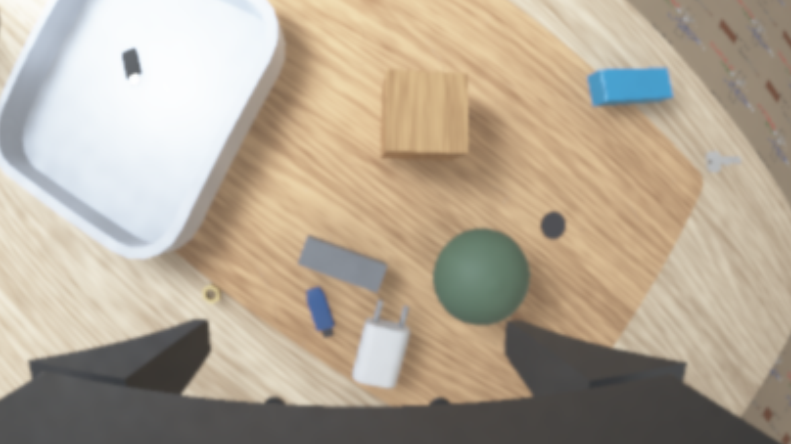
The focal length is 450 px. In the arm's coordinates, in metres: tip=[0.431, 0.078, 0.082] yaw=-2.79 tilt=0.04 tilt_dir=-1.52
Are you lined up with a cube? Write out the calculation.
Cube: pixel (423, 114)
Where the gripper would land: (355, 272)
Offset right in the image ~ 0.042 m
Offset up in the image ~ 0.103 m
Image right, in the arm's axes = (cos(yaw), sin(yaw)) = (cos(-2.79), sin(-2.79)) = (-0.939, -0.344)
Image up, in the arm's axes = (-sin(yaw), cos(yaw)) = (0.344, -0.939)
Move = offset right * image right + offset up * image up = 0.042 * (-0.939, -0.344) + 0.103 * (0.344, -0.939) = (-0.004, -0.111) m
Target = tip + move = (0.431, 0.078) + (-0.004, -0.111) = (0.427, -0.033) m
Length of the move = sqrt((-0.004)**2 + (-0.111)**2) = 0.111 m
Lined up (within 0.02 m)? 0.111 >= 0.02, so no
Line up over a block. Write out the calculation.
Block: pixel (343, 263)
Where the gripper would land: (355, 272)
Offset right in the image ~ -0.008 m
Offset up in the image ~ 0.006 m
Image right, in the arm's axes = (cos(yaw), sin(yaw)) = (cos(-2.79), sin(-2.79)) = (-0.939, -0.344)
Image up, in the arm's axes = (-sin(yaw), cos(yaw)) = (0.344, -0.939)
Move = offset right * image right + offset up * image up = -0.008 * (-0.939, -0.344) + 0.006 * (0.344, -0.939) = (0.010, -0.003) m
Target = tip + move = (0.431, 0.078) + (0.010, -0.003) = (0.441, 0.075) m
Length of the move = sqrt(0.010**2 + (-0.003)**2) = 0.010 m
Already lined up (within 0.02 m)? 0.010 < 0.02, so yes
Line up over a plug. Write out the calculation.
Plug: pixel (320, 311)
Where the gripper would land: (355, 272)
Offset right in the image ~ -0.026 m
Offset up in the image ~ -0.032 m
Image right, in the arm's axes = (cos(yaw), sin(yaw)) = (cos(-2.79), sin(-2.79)) = (-0.939, -0.344)
Image up, in the arm's axes = (-sin(yaw), cos(yaw)) = (0.344, -0.939)
Move = offset right * image right + offset up * image up = -0.026 * (-0.939, -0.344) + (-0.032) * (0.344, -0.939) = (0.013, 0.039) m
Target = tip + move = (0.431, 0.078) + (0.013, 0.039) = (0.444, 0.117) m
Length of the move = sqrt(0.013**2 + 0.039**2) = 0.041 m
Already lined up (within 0.02 m)? 0.041 >= 0.02, so no
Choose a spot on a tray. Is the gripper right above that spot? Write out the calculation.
Tray: pixel (149, 126)
Where the gripper would land: (355, 272)
Offset right in the image ~ -0.160 m
Offset up in the image ~ 0.107 m
Image right, in the arm's axes = (cos(yaw), sin(yaw)) = (cos(-2.79), sin(-2.79)) = (-0.939, -0.344)
Image up, in the arm's axes = (-sin(yaw), cos(yaw)) = (0.344, -0.939)
Move = offset right * image right + offset up * image up = -0.160 * (-0.939, -0.344) + 0.107 * (0.344, -0.939) = (0.187, -0.045) m
Target = tip + move = (0.431, 0.078) + (0.187, -0.045) = (0.618, 0.033) m
Length of the move = sqrt(0.187**2 + (-0.045)**2) = 0.192 m
Lined up (within 0.02 m)? 0.192 >= 0.02, so no
